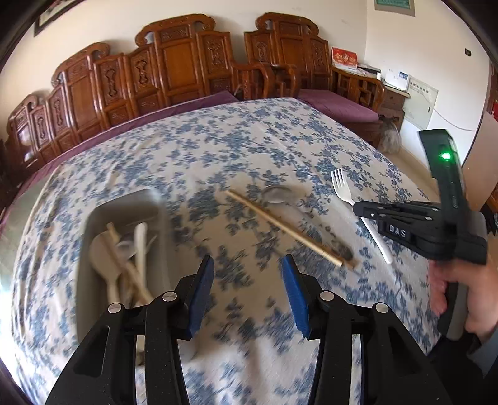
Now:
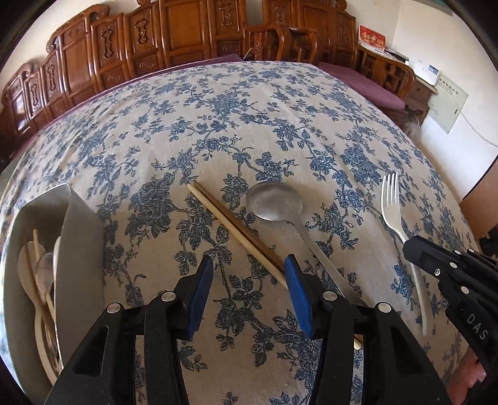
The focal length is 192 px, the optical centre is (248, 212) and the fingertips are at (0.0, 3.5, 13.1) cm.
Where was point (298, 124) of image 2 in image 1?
[285, 150]
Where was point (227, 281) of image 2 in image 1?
[259, 234]
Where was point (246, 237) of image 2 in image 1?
[265, 213]
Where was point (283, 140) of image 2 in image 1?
[277, 161]
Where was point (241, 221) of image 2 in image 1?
[260, 206]
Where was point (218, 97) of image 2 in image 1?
[228, 136]
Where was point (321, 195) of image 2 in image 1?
[303, 189]
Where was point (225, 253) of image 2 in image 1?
[255, 221]
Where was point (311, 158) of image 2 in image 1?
[295, 170]
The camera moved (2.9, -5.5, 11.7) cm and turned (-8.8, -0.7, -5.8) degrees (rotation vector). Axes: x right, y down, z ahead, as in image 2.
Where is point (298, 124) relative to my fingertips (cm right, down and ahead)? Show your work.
In image 1: (285, 150)
Lens distortion: too large to triangulate
Depth by eye ≈ 23.1 cm
Right of the camera ≈ 6.6 cm
Down from the camera ≈ -11.7 cm
Offset = (right, down, depth) - fingertips = (6.6, -11.7, 23.1) - (0.0, 3.5, 13.1) = (6.6, -15.2, 10.0) cm
Between the fingers? no
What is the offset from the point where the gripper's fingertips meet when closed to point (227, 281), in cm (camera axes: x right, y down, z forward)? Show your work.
In image 1: (259, 234)
Lens distortion: small
Without the rotation = (259, 234) rotated by (8.8, 0.7, 5.8) degrees = (261, 206)
Parallax in y = 206 - 281 = -75 px
Pixels from centre = 206 - 212 = -6 px
Depth = (focal length * move down - pixels from centre * move ahead) / parallax = (192 * (-5.5) - (-6) * 11.7) / (-75) = (-1056 - (-70.2)) / (-75) = -985.8 / (-75) = 13.1 cm
Right of the camera ≈ -1.5 cm
Down from the camera ≈ 5.0 cm
Offset = (right, down, depth) - fingertips = (-1.5, 5.0, 13.1) - (0.0, 3.5, 13.1) = (-1.5, 1.5, 0.0) cm
Between the fingers? maybe
